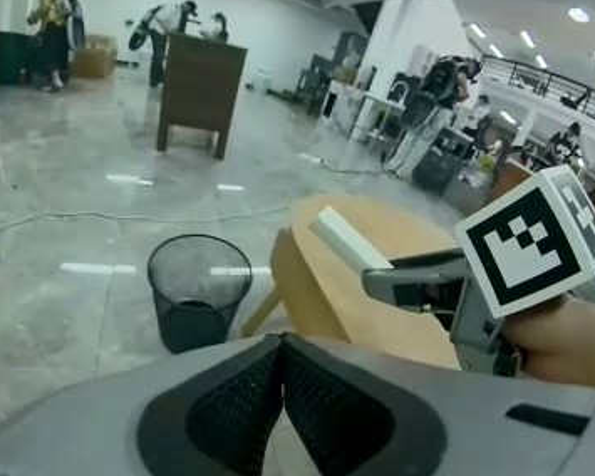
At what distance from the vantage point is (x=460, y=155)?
102.93 inches

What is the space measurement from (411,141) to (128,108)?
3.02 metres

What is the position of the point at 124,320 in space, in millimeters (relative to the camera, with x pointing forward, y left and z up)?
(601, 469, -241)

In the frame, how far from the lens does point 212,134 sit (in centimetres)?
198.5

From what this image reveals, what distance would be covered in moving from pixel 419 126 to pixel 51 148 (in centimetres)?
314.0

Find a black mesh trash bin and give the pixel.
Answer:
(200, 292)

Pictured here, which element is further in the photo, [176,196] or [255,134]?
[255,134]

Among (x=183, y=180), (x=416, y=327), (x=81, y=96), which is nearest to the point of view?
(x=416, y=327)

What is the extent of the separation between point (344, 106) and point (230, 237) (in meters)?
3.69

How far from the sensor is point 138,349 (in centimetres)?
56.3

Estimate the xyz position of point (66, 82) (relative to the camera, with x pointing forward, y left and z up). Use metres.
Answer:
(2.092, 2.916, 1.910)

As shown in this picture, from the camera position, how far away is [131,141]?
1.42 metres

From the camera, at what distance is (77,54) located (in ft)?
7.38

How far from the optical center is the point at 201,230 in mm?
1012

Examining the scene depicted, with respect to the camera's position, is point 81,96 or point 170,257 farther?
point 81,96

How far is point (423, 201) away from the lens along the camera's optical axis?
239.5 centimetres

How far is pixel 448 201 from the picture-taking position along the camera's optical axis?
2772 millimetres

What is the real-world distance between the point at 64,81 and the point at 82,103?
44.74 inches
